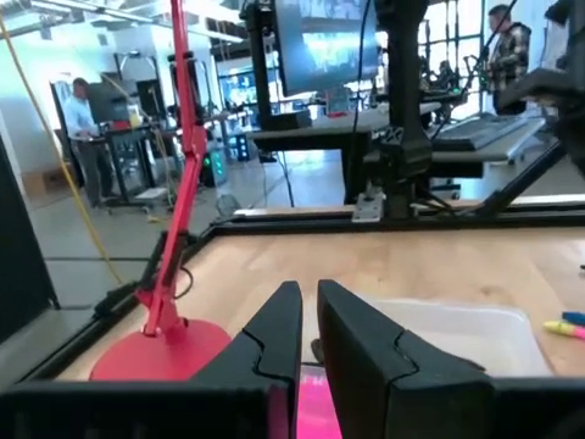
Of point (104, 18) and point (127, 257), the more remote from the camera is point (104, 18).
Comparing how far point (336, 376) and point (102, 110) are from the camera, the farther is point (102, 110).
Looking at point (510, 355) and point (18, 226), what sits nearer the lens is point (510, 355).
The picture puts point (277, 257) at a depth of 69 cm.
